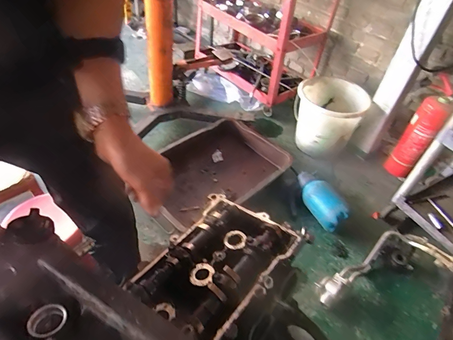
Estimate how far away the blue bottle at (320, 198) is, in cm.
124.6
